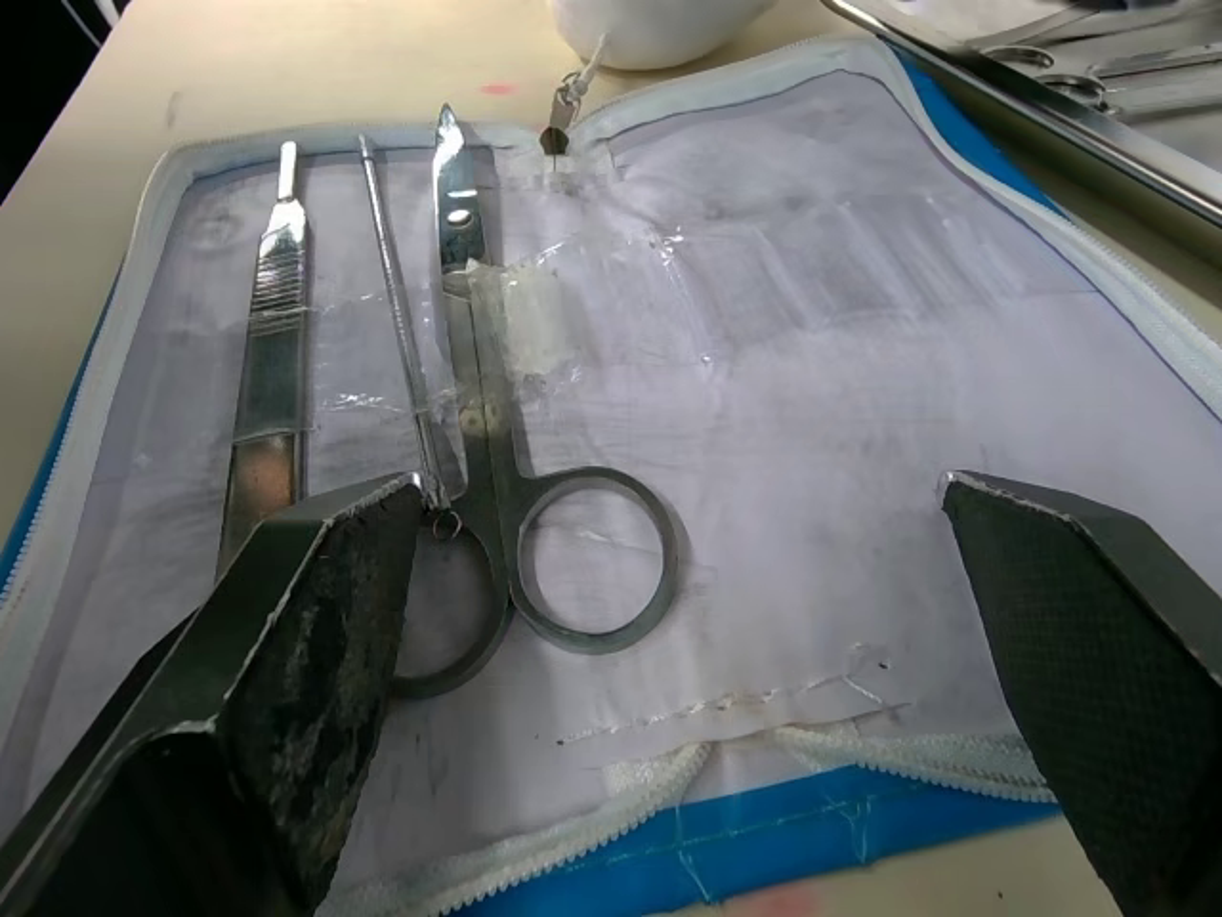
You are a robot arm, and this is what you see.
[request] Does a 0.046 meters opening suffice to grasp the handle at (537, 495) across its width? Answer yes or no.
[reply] yes
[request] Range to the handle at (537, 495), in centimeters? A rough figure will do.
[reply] roughly 11 centimeters
